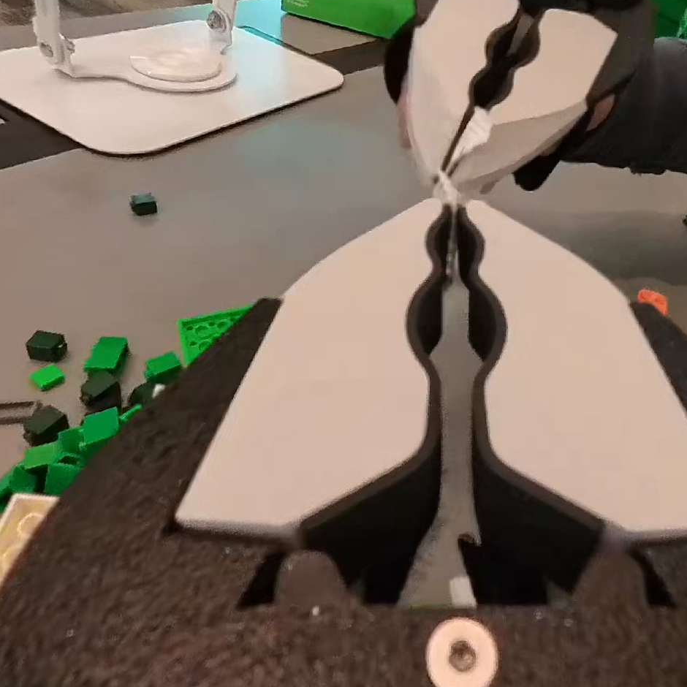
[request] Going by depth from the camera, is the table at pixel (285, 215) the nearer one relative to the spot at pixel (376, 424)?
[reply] no
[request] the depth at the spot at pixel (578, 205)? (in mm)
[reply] Roughly 381mm from the viewpoint.
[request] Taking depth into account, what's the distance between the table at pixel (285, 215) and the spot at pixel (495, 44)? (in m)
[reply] About 0.184m, straight-line.
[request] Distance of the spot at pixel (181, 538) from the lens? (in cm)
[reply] 7.1cm, roughly.
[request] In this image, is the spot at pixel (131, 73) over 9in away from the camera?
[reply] yes
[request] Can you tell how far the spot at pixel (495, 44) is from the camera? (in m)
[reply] 0.176m or so.
